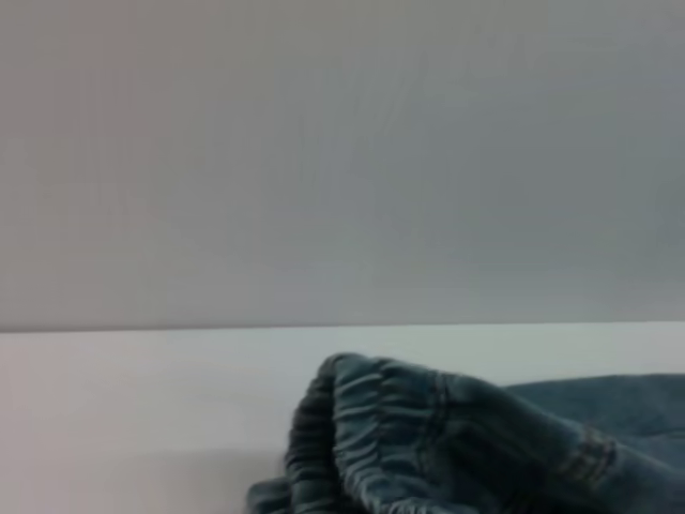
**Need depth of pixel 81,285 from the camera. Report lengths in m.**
Maybe 0.345m.

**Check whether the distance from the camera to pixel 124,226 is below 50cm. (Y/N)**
Y

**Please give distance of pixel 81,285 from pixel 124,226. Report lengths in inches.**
That's roughly 1.8in.

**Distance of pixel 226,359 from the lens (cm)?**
Maybe 34.9cm.

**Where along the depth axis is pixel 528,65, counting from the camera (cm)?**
About 30.5cm.

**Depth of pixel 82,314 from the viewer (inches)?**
It's 14.0in away.

